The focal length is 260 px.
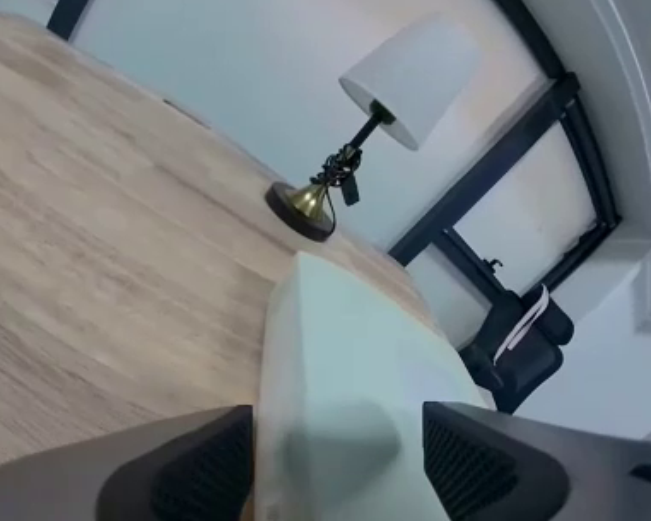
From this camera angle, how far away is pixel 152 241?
0.178 m

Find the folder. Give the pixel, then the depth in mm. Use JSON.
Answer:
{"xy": [344, 357], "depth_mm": 109}

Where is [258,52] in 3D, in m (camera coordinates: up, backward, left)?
(0.665, -0.703, 0.217)

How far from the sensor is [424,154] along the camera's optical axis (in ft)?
2.917

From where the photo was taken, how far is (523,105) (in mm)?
791

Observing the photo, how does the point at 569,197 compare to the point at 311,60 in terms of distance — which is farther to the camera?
the point at 569,197

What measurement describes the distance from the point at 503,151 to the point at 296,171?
77.2 cm

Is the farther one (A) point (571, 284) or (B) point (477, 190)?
(A) point (571, 284)

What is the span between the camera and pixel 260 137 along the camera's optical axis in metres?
0.836

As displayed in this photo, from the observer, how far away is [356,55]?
2.366 feet

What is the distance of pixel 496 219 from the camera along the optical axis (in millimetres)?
1005

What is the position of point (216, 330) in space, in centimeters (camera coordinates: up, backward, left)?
(-4.5, -15.9, 7.2)

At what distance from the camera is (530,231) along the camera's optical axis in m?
1.037

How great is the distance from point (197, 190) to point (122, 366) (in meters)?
0.222

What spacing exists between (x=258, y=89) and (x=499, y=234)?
3.727ft

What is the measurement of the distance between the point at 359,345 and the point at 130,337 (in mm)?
120

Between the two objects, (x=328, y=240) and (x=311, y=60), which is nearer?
(x=328, y=240)

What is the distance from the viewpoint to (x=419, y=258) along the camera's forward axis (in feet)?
3.548
